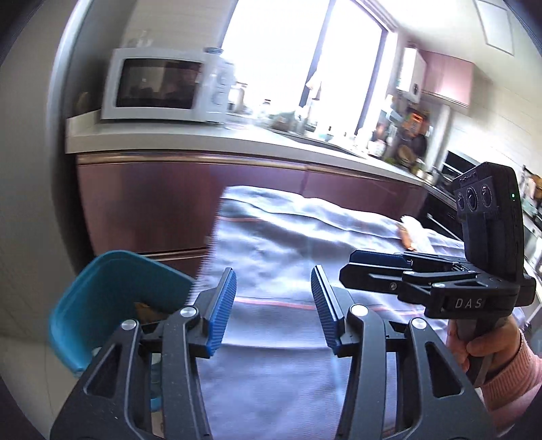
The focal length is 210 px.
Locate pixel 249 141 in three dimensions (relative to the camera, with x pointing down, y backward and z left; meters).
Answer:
(-0.205, -0.524, 0.065)

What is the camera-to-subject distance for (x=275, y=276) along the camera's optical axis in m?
0.223

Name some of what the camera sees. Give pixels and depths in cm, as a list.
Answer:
- bin (112, 305): 22.6 cm

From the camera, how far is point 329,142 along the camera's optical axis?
1.314 metres

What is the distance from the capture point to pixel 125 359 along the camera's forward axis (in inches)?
1.75

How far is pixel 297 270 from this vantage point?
0.241 metres

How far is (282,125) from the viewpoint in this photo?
1.058m

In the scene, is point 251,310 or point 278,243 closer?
point 251,310

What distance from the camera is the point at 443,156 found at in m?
1.517

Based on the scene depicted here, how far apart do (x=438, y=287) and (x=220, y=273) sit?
193 millimetres

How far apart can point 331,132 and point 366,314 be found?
1461 millimetres

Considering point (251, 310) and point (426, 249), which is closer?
point (251, 310)

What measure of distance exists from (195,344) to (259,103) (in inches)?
47.85

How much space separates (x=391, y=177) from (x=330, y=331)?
3.945ft

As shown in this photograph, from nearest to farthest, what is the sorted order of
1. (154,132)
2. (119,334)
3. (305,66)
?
(119,334), (154,132), (305,66)

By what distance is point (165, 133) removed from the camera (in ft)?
1.311

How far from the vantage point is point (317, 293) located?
10.5 cm

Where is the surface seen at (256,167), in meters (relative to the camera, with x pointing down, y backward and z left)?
(-0.145, -0.577, 0.049)
